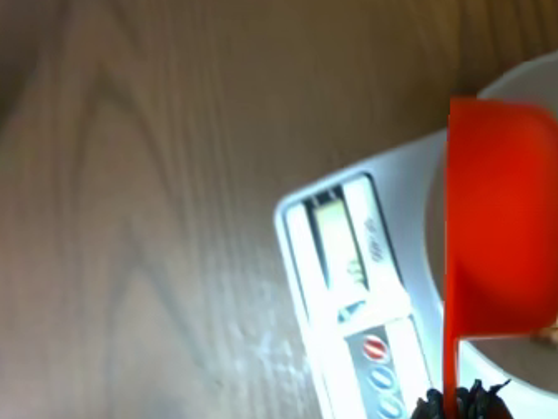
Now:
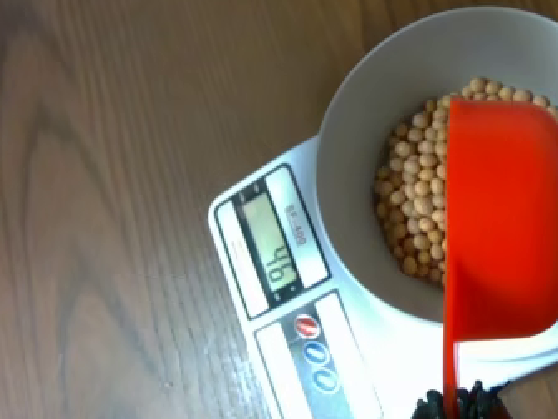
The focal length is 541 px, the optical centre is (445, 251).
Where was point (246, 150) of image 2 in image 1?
[322, 152]
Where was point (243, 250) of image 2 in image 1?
[311, 256]
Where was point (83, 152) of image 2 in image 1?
[144, 127]
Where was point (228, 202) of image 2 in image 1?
[299, 203]
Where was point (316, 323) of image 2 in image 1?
[385, 347]
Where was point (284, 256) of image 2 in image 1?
[357, 271]
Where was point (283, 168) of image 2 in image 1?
[363, 177]
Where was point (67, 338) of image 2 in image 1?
[114, 321]
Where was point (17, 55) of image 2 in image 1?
[80, 14]
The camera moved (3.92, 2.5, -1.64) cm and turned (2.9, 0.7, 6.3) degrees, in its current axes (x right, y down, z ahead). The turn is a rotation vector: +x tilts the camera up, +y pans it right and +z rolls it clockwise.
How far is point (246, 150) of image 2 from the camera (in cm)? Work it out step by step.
Same point in image 1: (322, 152)
Lens distortion: small
With the camera's turn undone = (322, 152) rotated by (-2.9, -0.7, -6.3) degrees = (307, 194)
Disparity in x = 307 - 246 = 61 px
Pixels from centre = 307 - 445 = -138 px
Depth = (focal length * move right - pixels from centre * move ahead) / disparity = (541 * 3.92 - (-138) * (-1.64)) / 61 = (2120.72 - 226.32) / 61 = 1894.4 / 61 = 31.1 cm
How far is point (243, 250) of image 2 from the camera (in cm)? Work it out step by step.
Same point in image 1: (311, 256)
Lens distortion: small
With the camera's turn undone = (311, 256) rotated by (-2.9, -0.7, -6.3) degrees = (307, 299)
Disparity in x = 307 - 243 = 64 px
Pixels from centre = 307 - 445 = -138 px
Depth = (focal length * move right - pixels from centre * move ahead) / disparity = (541 * 3.92 - (-138) * (-1.64)) / 64 = (2120.72 - 226.32) / 64 = 1894.4 / 64 = 29.6 cm
